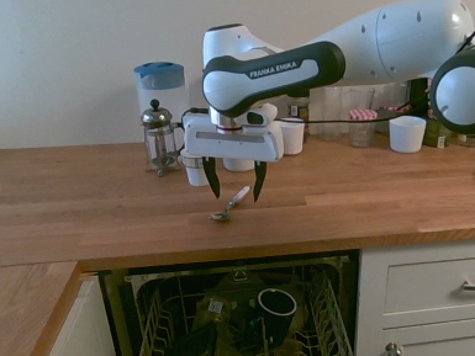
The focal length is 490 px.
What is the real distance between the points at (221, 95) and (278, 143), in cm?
19.8
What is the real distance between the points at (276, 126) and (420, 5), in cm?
38.8
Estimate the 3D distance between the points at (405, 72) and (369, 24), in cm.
8.3
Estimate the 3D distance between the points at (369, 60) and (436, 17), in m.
0.106
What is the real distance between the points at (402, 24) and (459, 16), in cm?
7.1
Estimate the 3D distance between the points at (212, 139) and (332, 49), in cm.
37.4
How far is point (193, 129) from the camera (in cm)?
97.6
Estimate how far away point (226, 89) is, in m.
0.771
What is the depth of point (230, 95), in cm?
77.4
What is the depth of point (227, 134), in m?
0.966
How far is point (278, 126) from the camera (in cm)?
96.0
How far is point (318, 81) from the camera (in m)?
0.710
